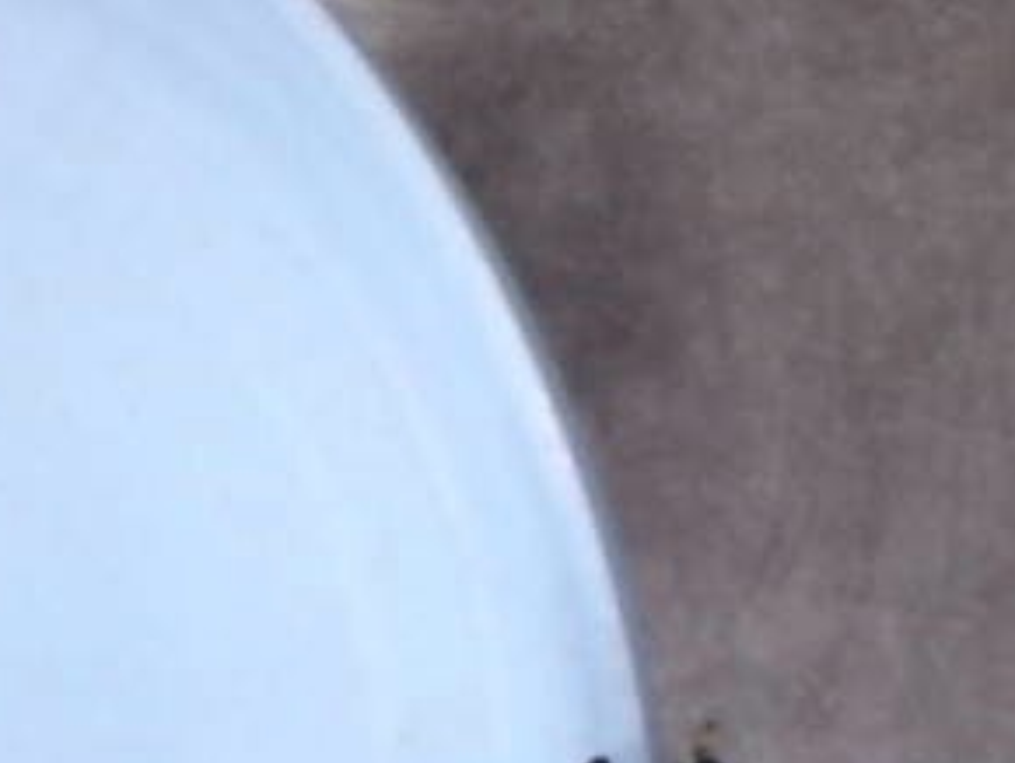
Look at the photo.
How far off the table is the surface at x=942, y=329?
Measured up from the table, the surface at x=942, y=329 is at 0.0 centimetres.
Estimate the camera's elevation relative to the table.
The camera is 27.5 centimetres above the table.
